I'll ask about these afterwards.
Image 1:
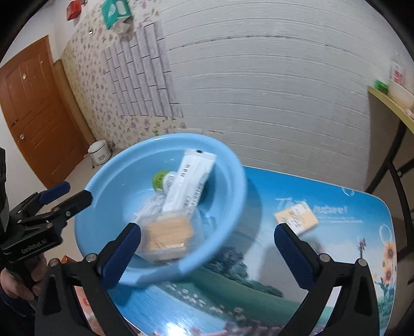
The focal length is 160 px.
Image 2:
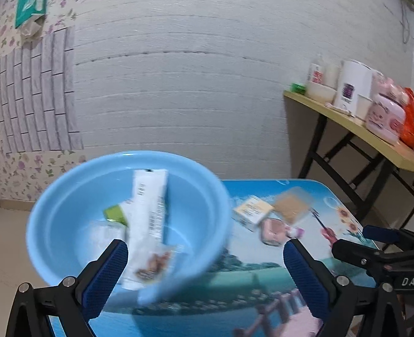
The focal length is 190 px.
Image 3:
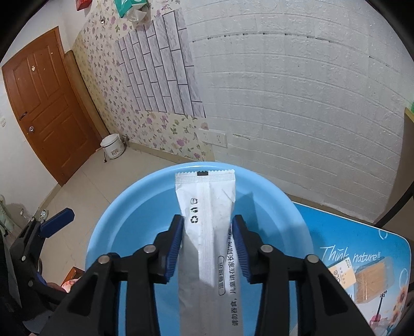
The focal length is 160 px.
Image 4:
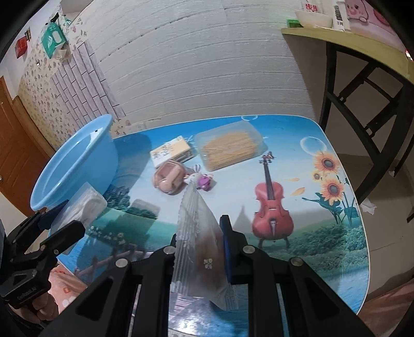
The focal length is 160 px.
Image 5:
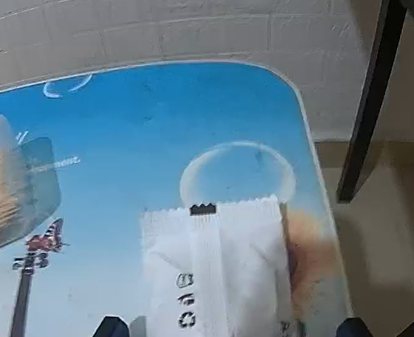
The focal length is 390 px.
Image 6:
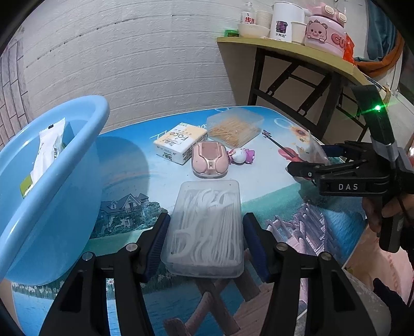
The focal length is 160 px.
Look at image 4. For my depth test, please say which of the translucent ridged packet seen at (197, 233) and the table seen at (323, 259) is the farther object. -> The table lies farther out.
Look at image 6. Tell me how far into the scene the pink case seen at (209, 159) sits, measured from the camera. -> The pink case seen at (209, 159) sits about 16.6 centimeters away.
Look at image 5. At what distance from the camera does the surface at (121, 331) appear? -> That's 10.0 centimeters.
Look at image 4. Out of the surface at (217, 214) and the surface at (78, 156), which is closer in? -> That would be the surface at (217, 214).
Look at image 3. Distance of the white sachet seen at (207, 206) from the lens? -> Depth: 11.6 centimeters.
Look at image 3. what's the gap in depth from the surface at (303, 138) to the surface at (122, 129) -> The surface at (122, 129) is 91.0 centimeters farther back.
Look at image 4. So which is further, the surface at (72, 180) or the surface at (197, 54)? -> It would be the surface at (197, 54).
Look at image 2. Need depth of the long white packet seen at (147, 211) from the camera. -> The long white packet seen at (147, 211) sits about 24.6 centimeters away.
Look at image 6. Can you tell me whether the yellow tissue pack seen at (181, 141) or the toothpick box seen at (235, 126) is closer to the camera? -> Pretty sure it's the yellow tissue pack.
